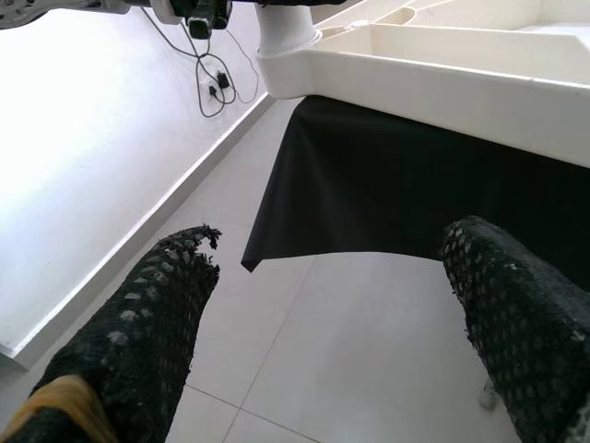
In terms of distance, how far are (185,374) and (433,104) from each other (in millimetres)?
212

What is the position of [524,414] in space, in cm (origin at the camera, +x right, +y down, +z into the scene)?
(4.0, 3.5, 6.6)

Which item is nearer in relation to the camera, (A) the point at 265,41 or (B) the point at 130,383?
(B) the point at 130,383

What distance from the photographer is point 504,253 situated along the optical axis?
0.076 m

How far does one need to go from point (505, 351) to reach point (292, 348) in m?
0.883

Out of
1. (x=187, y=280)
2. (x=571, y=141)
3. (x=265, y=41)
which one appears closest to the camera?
(x=187, y=280)

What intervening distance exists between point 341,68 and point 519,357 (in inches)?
9.29

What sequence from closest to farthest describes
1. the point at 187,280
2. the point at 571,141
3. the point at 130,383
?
1. the point at 130,383
2. the point at 187,280
3. the point at 571,141

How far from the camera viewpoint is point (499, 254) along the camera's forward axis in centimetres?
7.7

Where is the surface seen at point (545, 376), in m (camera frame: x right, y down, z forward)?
(0.041, 0.026, 0.062)

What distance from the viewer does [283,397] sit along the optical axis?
2.756 feet

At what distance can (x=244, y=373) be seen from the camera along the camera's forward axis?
2.923 feet

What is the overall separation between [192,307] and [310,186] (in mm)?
247

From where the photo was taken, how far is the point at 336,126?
293 millimetres

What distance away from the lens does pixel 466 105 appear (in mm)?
213

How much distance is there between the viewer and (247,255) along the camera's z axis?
333 millimetres

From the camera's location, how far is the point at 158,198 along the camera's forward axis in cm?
137.3

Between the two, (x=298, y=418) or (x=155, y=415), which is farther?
(x=298, y=418)

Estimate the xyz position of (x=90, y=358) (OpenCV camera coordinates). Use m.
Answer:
(-0.031, 0.021, 0.057)

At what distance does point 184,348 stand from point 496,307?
0.063 meters

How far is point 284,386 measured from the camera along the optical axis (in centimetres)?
85.4
